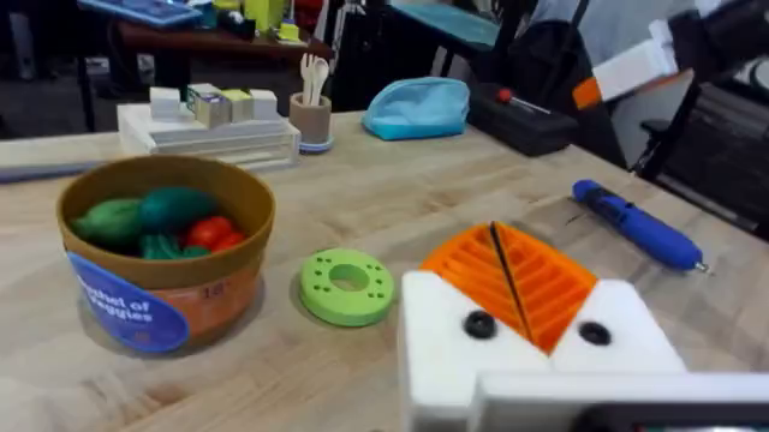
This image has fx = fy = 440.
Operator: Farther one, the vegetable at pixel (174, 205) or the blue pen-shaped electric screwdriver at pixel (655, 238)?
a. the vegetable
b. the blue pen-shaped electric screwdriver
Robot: b.
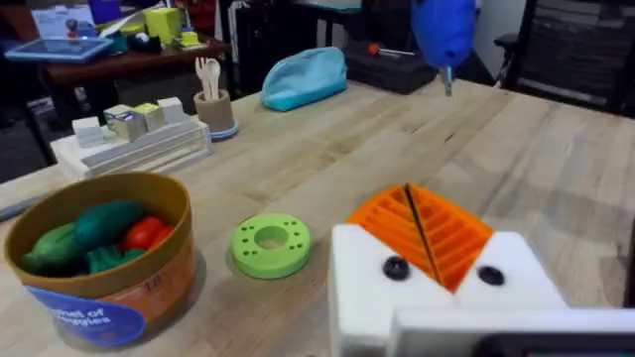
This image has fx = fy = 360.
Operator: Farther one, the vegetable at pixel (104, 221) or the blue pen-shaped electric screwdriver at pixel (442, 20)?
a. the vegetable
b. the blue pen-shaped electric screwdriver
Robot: a.
